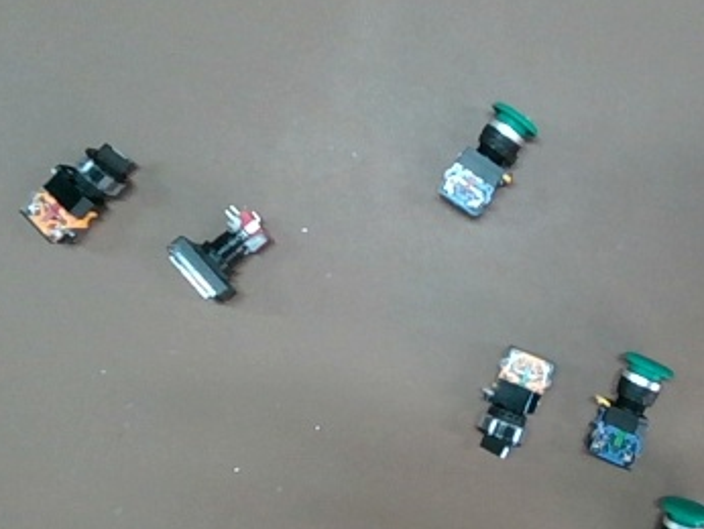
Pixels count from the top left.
What is the distance between the camera and point (468,353) (cm)? Answer in JSON.
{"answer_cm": 57}

I want to know how far point (643,401) is from point (23,322). Answer in cm. Answer in JSON.
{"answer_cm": 46}

Measure point (654,523) to point (468,353), straight line. Answer in cm. Answer in JSON.
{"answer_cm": 19}

i need the depth for point (654,523)
Answer in cm. Answer in JSON.
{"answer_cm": 55}

Given point (27,175) and point (643,401), return the one closer to the camera. Answer in JSON.
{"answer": "point (643,401)"}

What depth does the camera see point (230,121) at (cm)? Answer in JSON.
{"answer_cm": 60}

the depth at point (94,261) (cm)? Answer in JSON.
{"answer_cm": 61}

